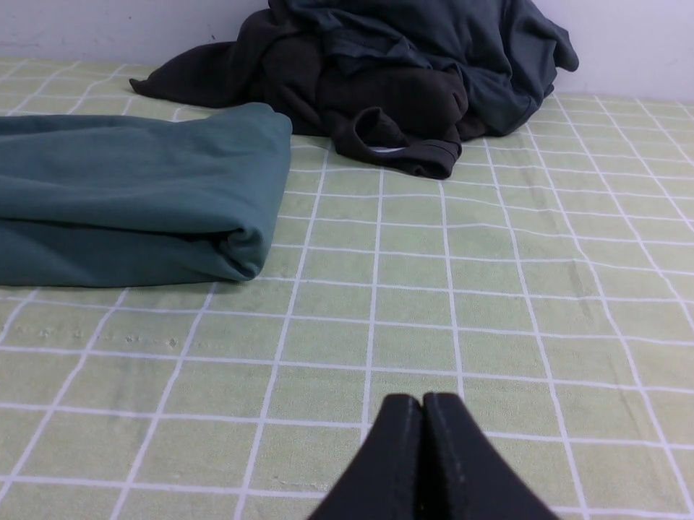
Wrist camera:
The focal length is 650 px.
camera-to-spot at (417,290) distance (inches) ... 16.5
the spot at (259,446) observed depth (inches) ... 12.1
the spot at (264,156) range from camera (inches) ... 19.6
more distant of the spot at (112,102) / the spot at (434,411) ... spot at (112,102)
lens-to-spot at (135,367) distance (inches) ... 13.7
the spot at (374,395) distance to camera (inches) ... 13.3
